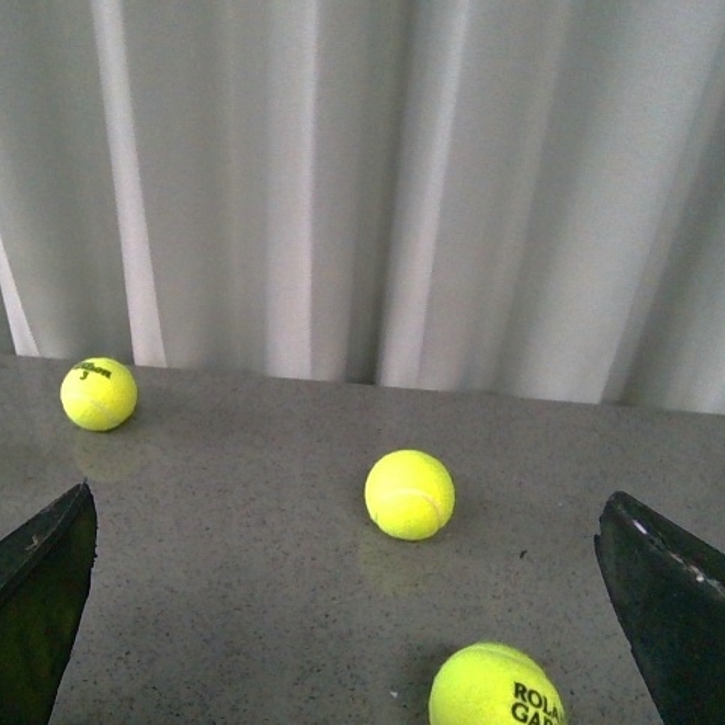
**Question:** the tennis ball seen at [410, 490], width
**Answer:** 6.7 cm

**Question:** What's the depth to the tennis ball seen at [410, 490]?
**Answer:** That's 44.4 cm.

